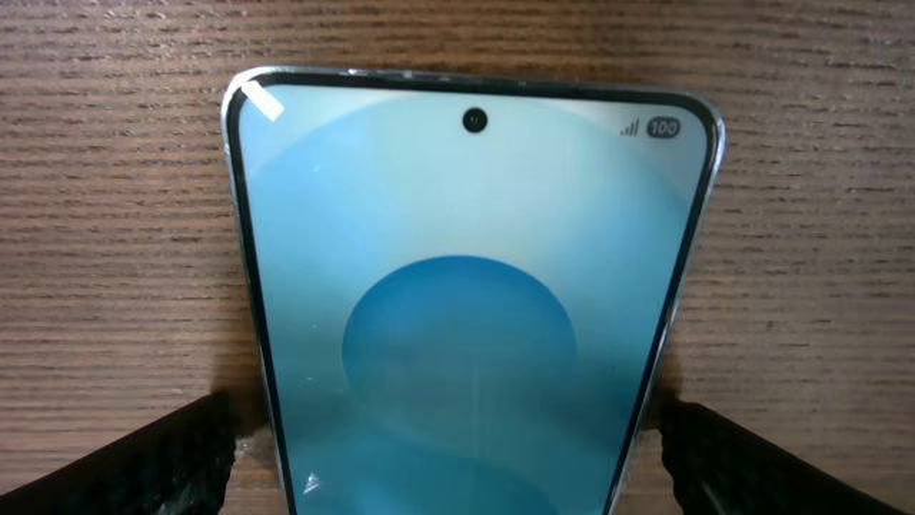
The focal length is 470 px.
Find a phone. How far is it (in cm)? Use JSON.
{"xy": [468, 206], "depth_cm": 7.3}
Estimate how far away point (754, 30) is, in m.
0.068
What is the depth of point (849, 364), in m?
0.096
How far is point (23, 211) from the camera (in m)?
0.077
